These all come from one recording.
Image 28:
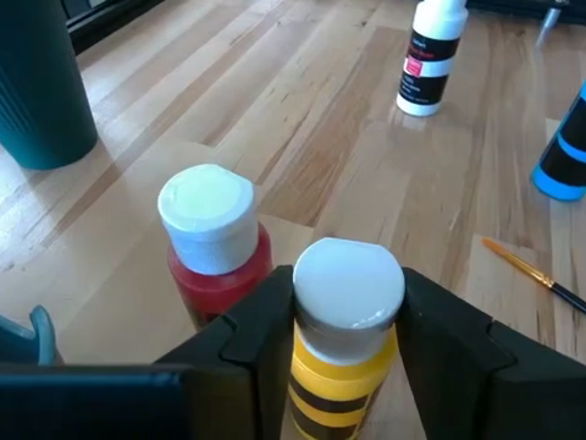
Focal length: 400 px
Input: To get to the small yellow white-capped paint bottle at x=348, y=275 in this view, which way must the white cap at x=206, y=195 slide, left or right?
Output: Right.
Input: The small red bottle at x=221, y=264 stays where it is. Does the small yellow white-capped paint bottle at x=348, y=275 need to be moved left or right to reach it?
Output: Left.
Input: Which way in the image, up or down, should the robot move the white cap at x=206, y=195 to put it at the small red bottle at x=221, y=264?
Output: Down.
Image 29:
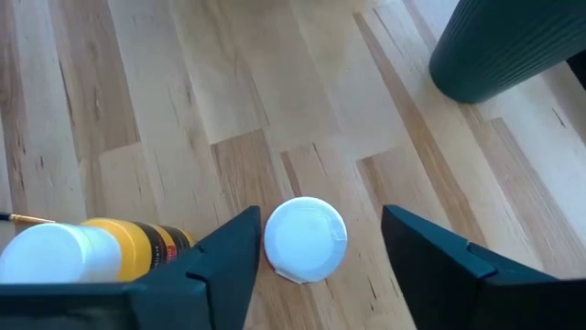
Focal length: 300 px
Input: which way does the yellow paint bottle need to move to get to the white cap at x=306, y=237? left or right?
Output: Right.
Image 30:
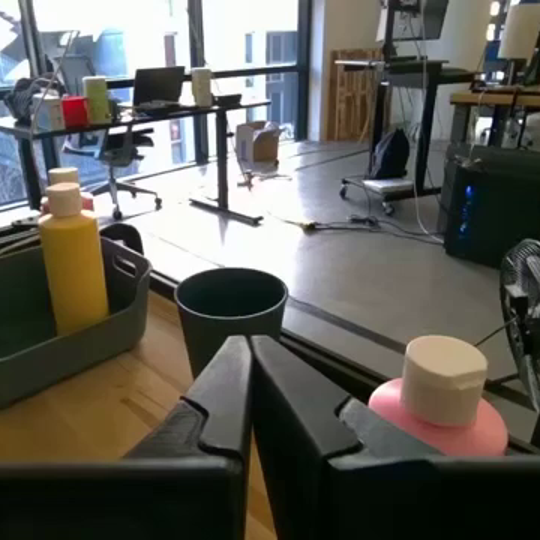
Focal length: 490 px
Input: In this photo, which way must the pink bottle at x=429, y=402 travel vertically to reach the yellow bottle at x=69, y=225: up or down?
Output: Up.
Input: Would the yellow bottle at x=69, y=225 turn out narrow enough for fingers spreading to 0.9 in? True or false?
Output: False.
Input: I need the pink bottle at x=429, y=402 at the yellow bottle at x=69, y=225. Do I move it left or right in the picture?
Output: Left.
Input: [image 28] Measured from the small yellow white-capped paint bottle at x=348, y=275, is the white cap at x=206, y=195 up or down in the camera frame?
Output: Up.
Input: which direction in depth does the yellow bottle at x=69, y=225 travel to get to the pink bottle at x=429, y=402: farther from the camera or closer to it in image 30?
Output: Closer.
